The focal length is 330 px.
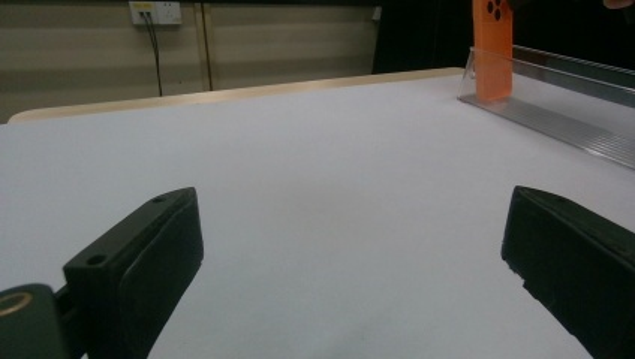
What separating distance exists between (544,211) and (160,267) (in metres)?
0.092

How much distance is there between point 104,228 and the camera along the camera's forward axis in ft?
0.698

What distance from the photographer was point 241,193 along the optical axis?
0.830 feet

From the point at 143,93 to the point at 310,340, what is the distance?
1.419 meters

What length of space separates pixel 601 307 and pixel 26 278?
0.809 feet

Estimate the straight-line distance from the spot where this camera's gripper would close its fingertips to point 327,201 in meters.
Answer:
0.140

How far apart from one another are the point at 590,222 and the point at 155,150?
0.310 meters

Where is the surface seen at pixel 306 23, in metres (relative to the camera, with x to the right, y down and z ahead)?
(-0.056, -0.752, 1.552)

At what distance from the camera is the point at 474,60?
17.23 inches

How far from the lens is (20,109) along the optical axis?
1.135 metres

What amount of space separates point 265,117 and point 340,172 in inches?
5.15

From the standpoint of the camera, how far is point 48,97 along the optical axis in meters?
1.159

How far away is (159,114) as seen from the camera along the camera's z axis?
0.356 m

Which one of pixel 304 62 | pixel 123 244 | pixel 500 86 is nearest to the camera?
pixel 123 244

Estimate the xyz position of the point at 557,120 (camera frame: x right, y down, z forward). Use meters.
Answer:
(0.278, -0.069, 0.373)

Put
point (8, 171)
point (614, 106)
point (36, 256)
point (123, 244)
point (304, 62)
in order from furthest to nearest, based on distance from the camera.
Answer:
point (304, 62)
point (614, 106)
point (8, 171)
point (36, 256)
point (123, 244)

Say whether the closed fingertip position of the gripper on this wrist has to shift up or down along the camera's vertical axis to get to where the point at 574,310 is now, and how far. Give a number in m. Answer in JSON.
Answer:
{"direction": "down", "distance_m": 0.022}

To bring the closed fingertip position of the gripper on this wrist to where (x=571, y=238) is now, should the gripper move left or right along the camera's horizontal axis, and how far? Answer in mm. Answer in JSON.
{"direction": "right", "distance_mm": 47}

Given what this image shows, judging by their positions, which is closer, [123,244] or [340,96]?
[123,244]

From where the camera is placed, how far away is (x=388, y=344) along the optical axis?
0.162m

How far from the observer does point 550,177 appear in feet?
1.011

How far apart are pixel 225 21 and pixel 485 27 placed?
47.67 inches

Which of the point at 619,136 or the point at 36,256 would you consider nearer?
the point at 36,256

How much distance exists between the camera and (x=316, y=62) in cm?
170.0

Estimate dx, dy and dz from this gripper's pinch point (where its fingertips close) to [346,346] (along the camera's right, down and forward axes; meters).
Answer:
(0.005, 0.075, 0.046)

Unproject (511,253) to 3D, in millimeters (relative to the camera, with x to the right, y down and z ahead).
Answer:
(55, 21, 92)
